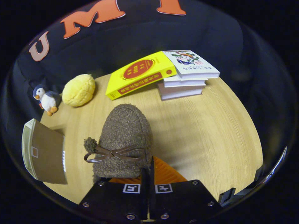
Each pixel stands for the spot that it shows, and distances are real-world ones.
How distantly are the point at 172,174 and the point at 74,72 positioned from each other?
80.0cm

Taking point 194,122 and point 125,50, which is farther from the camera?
point 125,50

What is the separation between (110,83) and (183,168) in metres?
0.431

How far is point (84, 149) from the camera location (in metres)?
0.284

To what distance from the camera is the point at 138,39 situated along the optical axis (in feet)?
1.296

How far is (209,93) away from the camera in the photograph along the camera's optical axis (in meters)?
0.329

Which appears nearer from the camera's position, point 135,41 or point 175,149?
point 175,149

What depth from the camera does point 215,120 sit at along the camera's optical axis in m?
0.263

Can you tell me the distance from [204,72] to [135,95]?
10.66 inches

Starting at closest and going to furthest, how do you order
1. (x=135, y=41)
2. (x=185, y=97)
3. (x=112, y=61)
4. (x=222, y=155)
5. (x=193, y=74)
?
(x=222, y=155) → (x=193, y=74) → (x=185, y=97) → (x=135, y=41) → (x=112, y=61)

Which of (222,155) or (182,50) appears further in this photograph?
(182,50)

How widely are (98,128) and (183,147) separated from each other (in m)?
0.287

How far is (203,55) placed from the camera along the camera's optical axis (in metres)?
0.459

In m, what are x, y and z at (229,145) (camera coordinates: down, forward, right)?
(0.105, 0.207, 0.226)

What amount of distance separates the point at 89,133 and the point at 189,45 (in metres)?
0.682

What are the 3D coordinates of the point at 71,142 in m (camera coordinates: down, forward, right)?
(0.137, 0.304, -0.318)

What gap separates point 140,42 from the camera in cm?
41.3

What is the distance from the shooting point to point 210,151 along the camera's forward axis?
216 mm

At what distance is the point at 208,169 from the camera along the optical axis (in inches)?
7.40

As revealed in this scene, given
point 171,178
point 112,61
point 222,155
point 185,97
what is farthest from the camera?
point 112,61

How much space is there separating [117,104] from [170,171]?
336 mm

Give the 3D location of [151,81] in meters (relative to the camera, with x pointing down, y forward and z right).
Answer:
(-0.120, 0.334, 0.007)

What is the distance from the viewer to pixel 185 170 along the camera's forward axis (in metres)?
0.202
